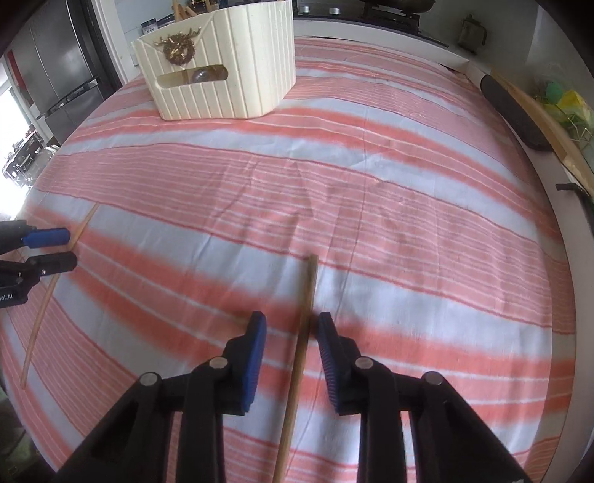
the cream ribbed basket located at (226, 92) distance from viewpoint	191 millimetres
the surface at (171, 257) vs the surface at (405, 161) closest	the surface at (171, 257)
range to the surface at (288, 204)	161 millimetres
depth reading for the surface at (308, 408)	100 millimetres
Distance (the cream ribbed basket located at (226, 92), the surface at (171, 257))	167 millimetres
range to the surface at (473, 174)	178 millimetres
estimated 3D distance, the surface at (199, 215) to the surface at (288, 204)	65 millimetres
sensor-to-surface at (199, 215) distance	158 millimetres
